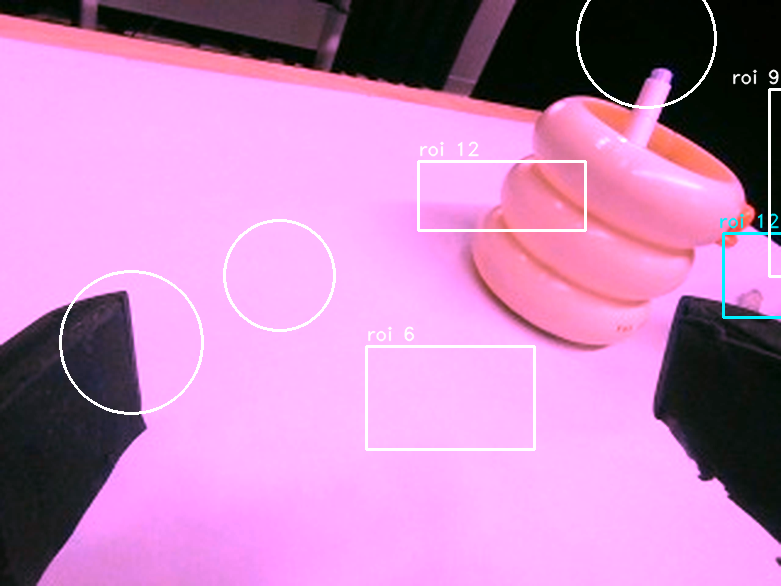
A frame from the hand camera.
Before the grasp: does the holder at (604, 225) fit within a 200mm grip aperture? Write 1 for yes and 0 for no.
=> 1
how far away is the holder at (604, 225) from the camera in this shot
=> about 239mm
